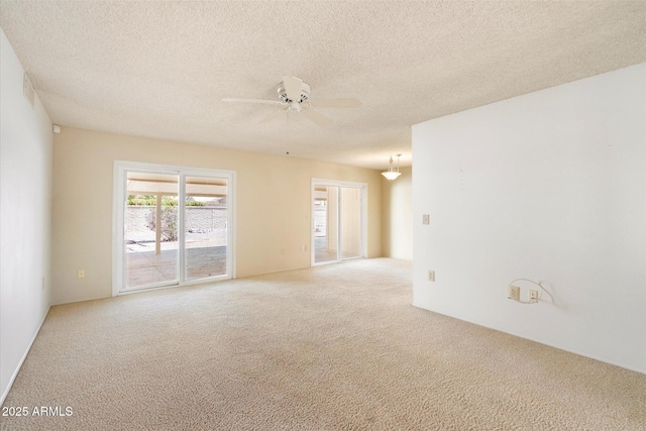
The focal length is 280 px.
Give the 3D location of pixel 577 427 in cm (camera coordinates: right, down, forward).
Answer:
(151, 126, 166)

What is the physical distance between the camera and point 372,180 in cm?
781

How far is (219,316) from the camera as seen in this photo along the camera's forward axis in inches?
135

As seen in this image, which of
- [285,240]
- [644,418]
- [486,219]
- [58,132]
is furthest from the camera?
[285,240]

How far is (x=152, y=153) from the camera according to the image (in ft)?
15.0

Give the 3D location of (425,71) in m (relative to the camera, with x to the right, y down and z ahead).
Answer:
(0.88, -1.24, 2.40)

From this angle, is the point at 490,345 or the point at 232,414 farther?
the point at 490,345

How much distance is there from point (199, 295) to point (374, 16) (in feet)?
13.7

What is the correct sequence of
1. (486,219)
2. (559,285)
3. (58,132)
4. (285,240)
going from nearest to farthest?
(559,285)
(486,219)
(58,132)
(285,240)

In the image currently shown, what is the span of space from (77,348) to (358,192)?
626 cm

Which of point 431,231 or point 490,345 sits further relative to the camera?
point 431,231

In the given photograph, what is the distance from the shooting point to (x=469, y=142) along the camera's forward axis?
3285 mm

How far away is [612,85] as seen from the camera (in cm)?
237

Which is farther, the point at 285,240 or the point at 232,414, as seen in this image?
the point at 285,240

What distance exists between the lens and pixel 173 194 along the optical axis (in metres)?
4.80

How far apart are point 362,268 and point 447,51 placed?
189 inches

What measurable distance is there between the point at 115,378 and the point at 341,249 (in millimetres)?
5504

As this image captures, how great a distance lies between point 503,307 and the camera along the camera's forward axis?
3.01 m

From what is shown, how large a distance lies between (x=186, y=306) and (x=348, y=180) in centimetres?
481

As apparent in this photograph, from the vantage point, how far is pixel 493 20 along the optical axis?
176cm

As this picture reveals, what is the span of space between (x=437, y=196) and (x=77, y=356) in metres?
4.07

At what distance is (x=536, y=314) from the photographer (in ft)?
9.11

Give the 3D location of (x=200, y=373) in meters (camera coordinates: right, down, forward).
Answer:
(-0.96, 1.25, 2.20)
